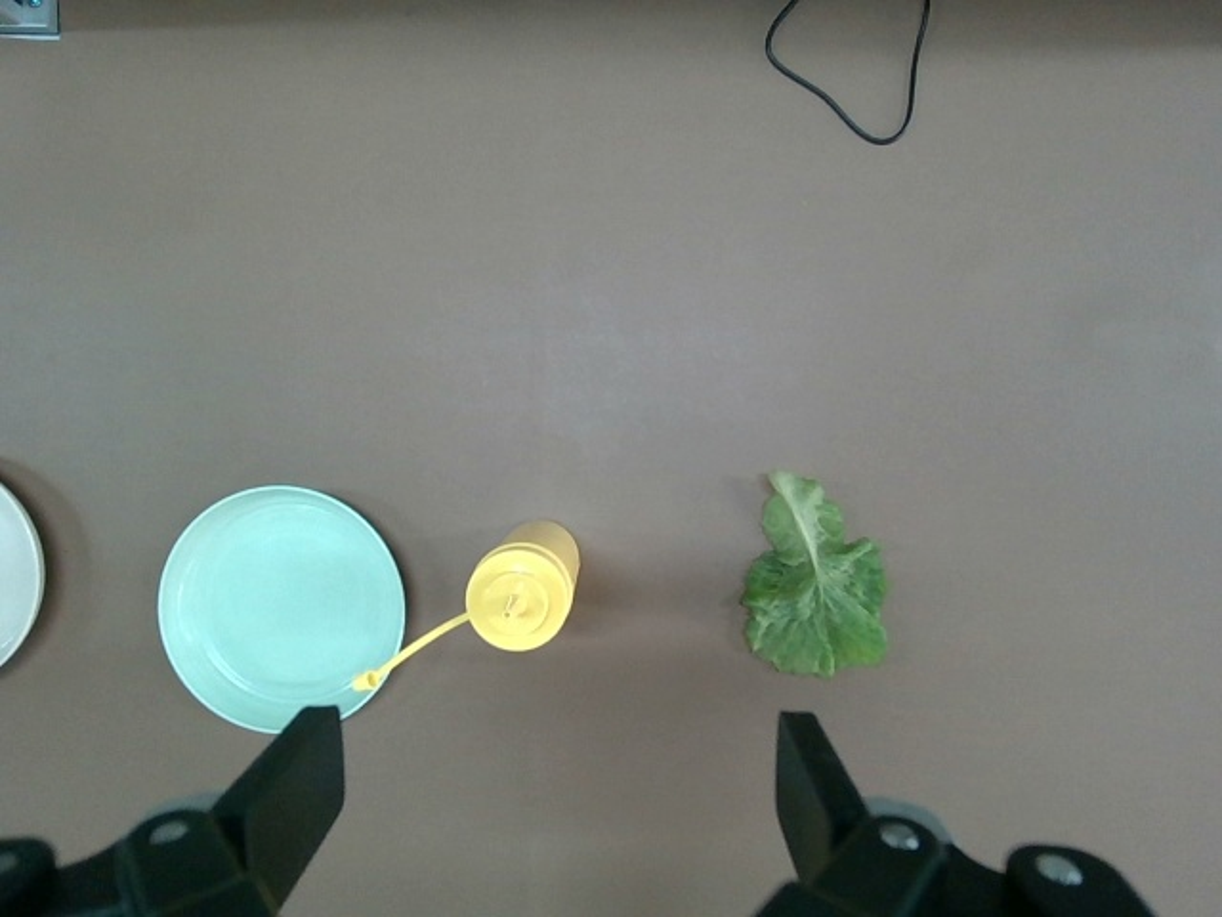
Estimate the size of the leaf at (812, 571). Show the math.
True span: about 15.6 cm
Edge pixels: (810, 481), (815, 674)
Span in the image = sqrt((815 - 810)^2 + (674 - 481)^2) = 193 px
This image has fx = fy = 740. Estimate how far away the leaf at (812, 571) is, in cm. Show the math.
Distance = focal length * true span / span in the image = 740 * 15.6 / 193 = 59.8 cm
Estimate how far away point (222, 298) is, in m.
0.604
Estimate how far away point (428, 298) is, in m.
0.601
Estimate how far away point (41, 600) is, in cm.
61.1
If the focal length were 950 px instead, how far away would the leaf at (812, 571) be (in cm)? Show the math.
Distance = focal length * true span / span in the image = 950 * 15.6 / 193 = 76.8 cm
